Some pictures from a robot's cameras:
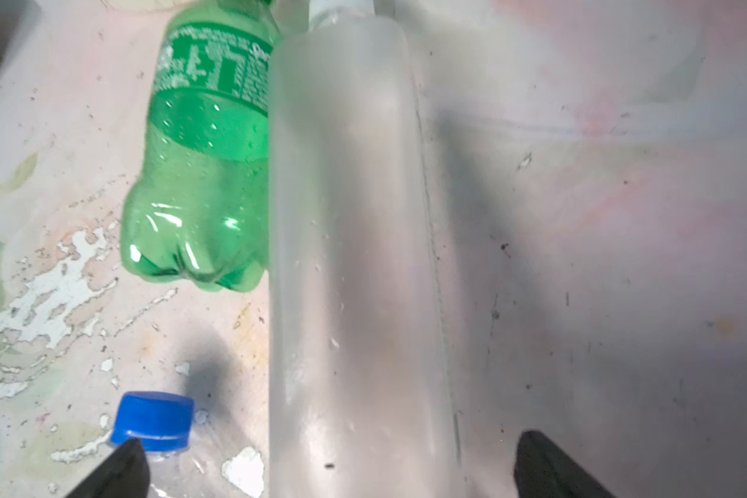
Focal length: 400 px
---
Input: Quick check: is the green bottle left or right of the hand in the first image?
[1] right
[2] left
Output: [2] left
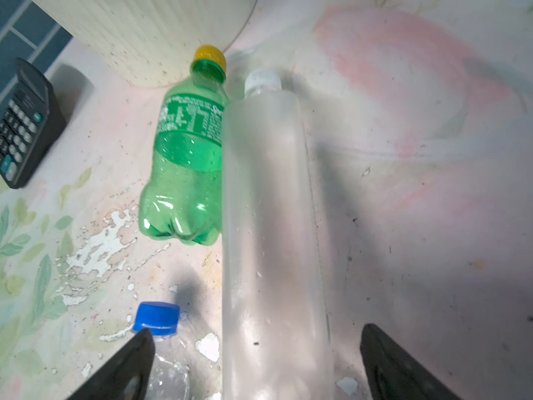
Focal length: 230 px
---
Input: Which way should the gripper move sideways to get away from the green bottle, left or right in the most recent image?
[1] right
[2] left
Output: [1] right
